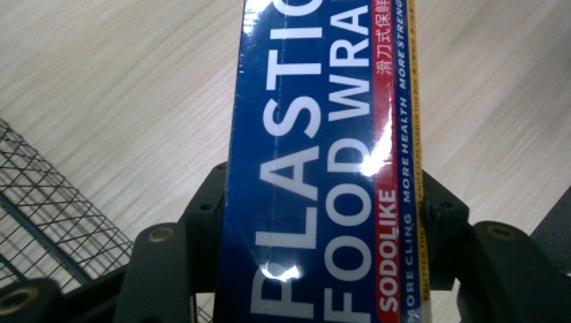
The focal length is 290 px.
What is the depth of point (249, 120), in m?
0.079
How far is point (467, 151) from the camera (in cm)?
28.4
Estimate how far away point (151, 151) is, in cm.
24.9
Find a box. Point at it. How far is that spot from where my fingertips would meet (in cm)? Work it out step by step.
Where the fingertips would meet: at (310, 181), depth: about 11.4 cm
Box: at (317, 167), depth: about 7.3 cm
Forward = object depth - fingertip depth = 7.3 - 11.4 = -4.1 cm
Right of the fingertips: about -0.2 cm
Down from the fingertips: about -0.6 cm
Straight-line distance = sqrt(forward^2 + right^2 + down^2) = sqrt((-4.1)^2 + (-0.2)^2 + (-0.6)^2) = 4.1 cm
